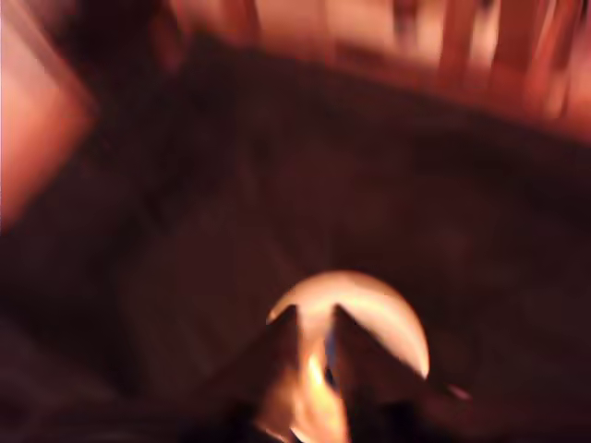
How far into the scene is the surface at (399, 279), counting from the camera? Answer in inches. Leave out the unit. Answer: 11.7
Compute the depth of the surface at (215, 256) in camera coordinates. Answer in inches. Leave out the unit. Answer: 13.0
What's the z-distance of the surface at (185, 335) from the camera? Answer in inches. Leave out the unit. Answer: 12.0
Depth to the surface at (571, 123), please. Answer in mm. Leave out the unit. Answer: 325
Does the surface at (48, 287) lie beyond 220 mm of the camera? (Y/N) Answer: Y
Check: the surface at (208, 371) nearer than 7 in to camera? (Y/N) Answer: N
